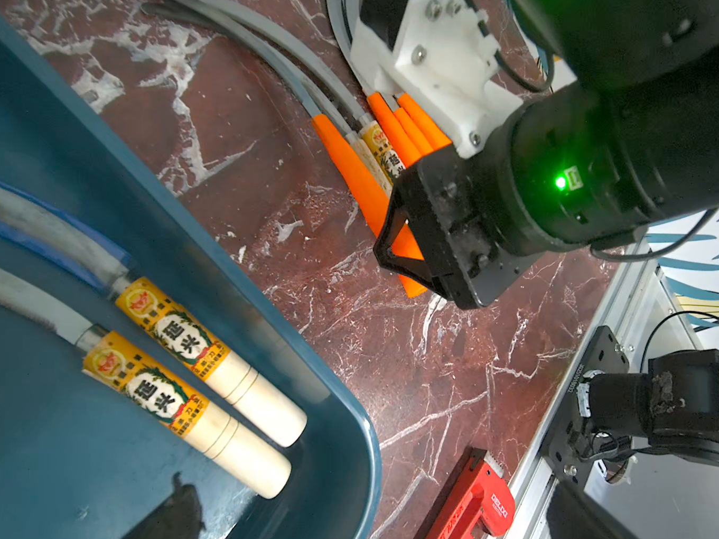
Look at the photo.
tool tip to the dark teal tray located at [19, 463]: 19.2 centimeters
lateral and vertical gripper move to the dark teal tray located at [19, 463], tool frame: 17.4 centimeters left and 5.8 centimeters down
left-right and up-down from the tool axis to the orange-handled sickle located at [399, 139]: 2.4 centimeters right and 6.1 centimeters up
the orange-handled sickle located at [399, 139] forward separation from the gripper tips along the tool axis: 29.1 centimeters
